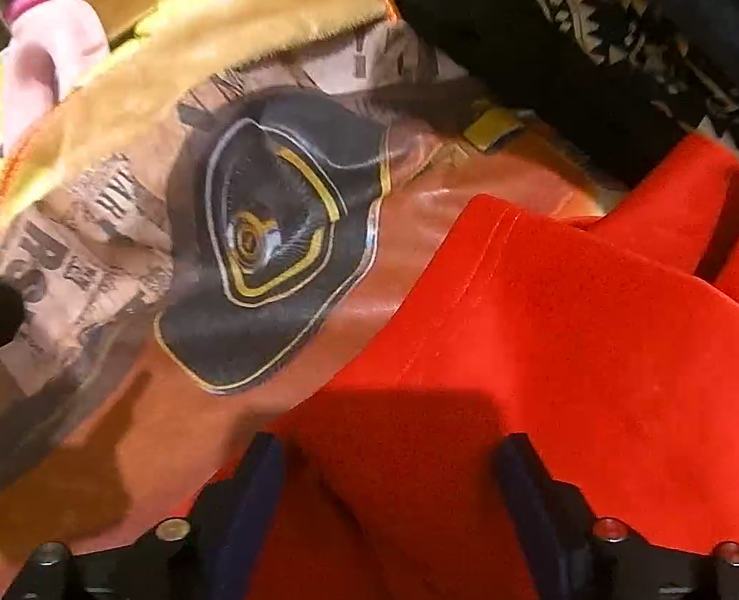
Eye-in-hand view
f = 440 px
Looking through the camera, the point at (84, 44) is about 27 centimeters away.
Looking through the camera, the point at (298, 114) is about 19 centimeters away.
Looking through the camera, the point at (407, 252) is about 16 centimeters away.
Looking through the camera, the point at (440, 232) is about 16 centimeters away.
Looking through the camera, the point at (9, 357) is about 17 centimeters away.
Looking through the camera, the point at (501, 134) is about 19 centimeters away.
